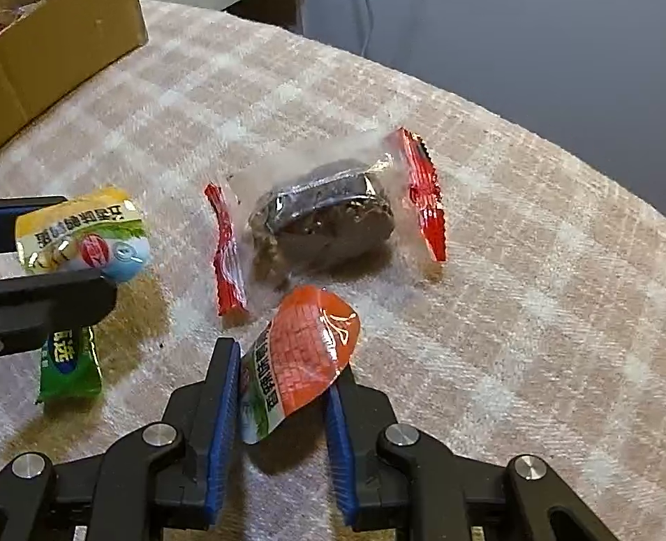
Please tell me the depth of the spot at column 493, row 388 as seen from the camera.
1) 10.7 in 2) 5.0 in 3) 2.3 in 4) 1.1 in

2)

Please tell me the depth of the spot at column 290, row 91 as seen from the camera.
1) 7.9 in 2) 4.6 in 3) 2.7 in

1)

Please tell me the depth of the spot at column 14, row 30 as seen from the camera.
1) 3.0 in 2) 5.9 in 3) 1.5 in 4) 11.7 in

2)

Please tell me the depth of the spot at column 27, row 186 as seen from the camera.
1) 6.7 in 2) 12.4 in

1)

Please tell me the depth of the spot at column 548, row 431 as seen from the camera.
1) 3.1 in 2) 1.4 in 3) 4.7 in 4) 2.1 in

3)

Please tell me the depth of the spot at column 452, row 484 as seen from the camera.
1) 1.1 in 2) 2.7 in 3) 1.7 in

2)

